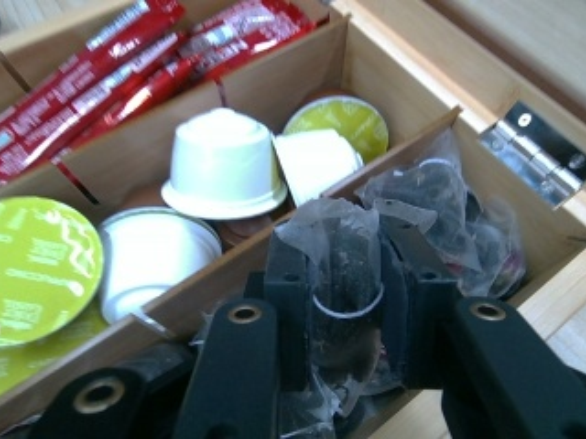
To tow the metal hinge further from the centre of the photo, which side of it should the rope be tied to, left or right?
right
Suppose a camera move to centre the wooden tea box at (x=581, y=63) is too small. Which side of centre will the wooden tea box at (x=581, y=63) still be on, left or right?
right
